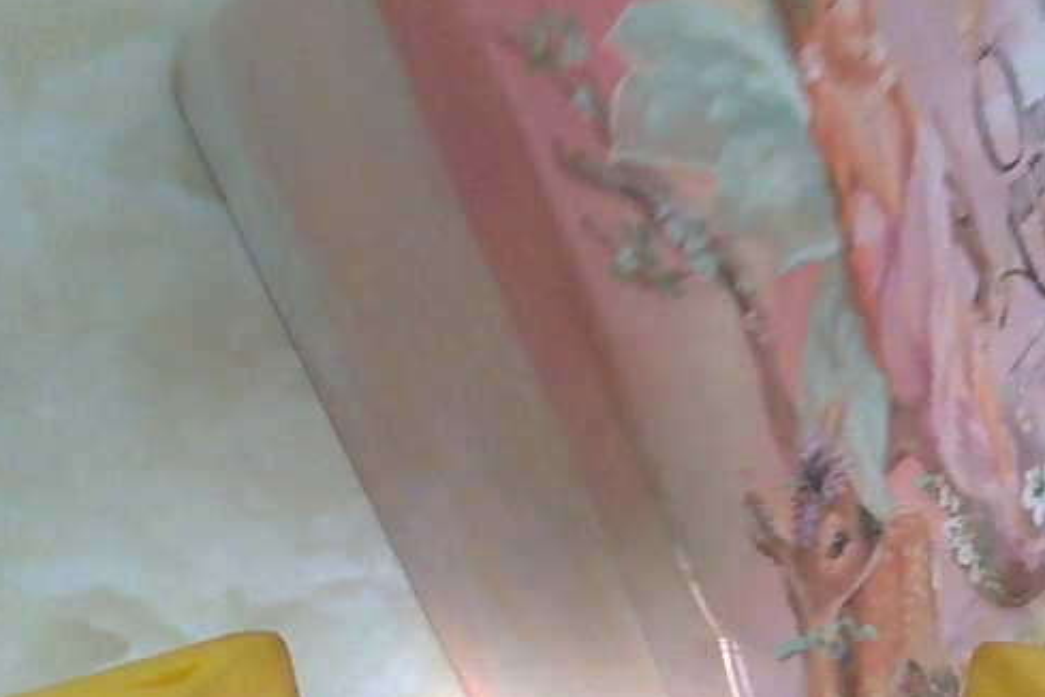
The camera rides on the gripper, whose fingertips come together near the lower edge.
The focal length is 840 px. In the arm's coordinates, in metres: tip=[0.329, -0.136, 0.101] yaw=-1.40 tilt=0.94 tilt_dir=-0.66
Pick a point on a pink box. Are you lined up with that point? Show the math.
Pink box: at (710, 244)
Going straight down, the gripper lands at: (288, 598)
Offset right in the picture ≈ 0.014 m
Offset up in the picture ≈ 0.053 m
Picture right, in the arm's axes = (cos(yaw), sin(yaw)) = (cos(-1.40), sin(-1.40)) = (0.170, -0.985)
Picture up, in the arm's axes = (-sin(yaw), cos(yaw)) = (0.985, 0.170)
Move = offset right × picture right + offset up × picture up = 0.014 × (0.170, -0.985) + 0.053 × (0.985, 0.170) = (0.055, -0.005) m
Target = tip + move = (0.329, -0.136) + (0.055, -0.005) = (0.384, -0.141) m
Length of the move = √(0.055² + (-0.005)²) = 0.055 m
Lined up (within 0.02 m)? 0.055 ≥ 0.02, so no
